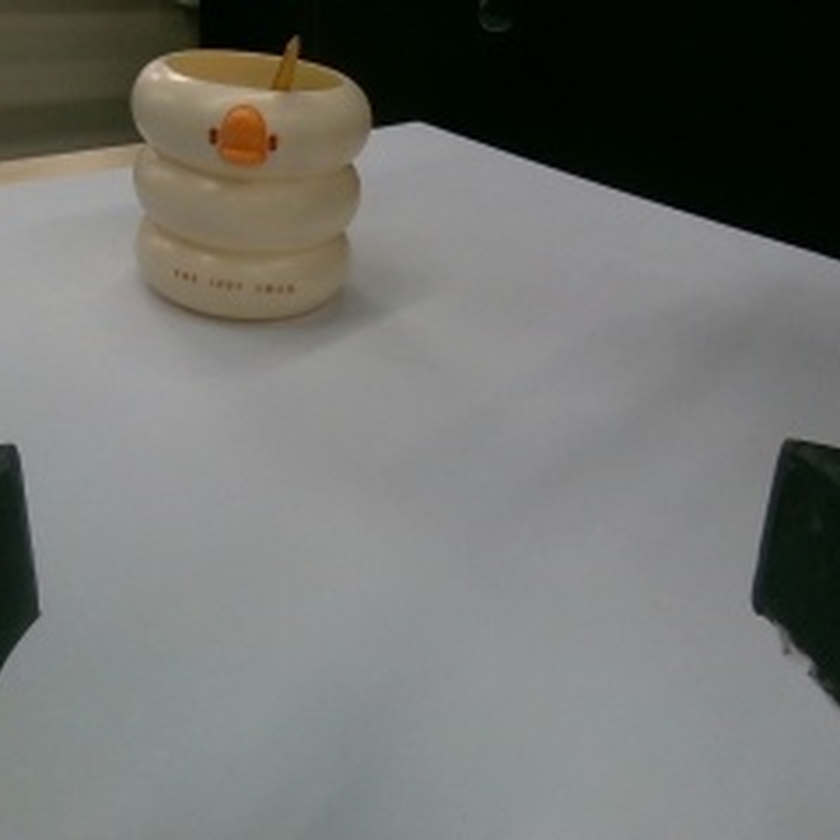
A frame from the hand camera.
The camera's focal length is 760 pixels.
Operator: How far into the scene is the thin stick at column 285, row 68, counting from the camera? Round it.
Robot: Its depth is about 29 centimeters.
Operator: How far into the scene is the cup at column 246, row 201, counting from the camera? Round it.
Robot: Its depth is about 31 centimeters.
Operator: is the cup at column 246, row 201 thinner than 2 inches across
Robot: No
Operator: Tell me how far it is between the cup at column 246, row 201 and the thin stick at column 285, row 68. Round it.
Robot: Best guess: 5 centimeters.
